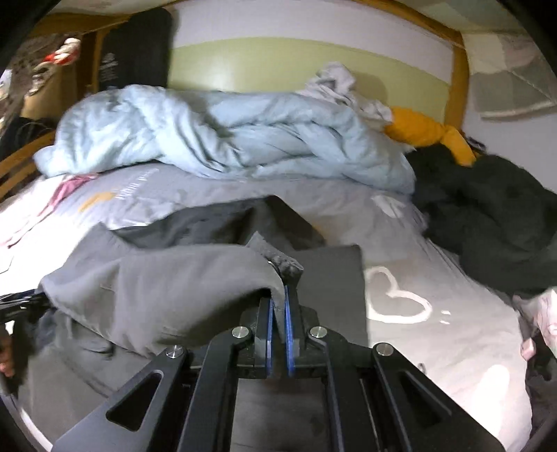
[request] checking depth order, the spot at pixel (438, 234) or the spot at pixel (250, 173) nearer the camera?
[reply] The spot at pixel (438, 234).
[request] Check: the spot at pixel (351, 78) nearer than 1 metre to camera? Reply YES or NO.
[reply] YES.
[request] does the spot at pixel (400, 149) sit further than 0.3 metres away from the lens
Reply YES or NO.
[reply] YES.
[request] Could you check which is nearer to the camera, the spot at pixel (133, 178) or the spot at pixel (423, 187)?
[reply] The spot at pixel (423, 187).
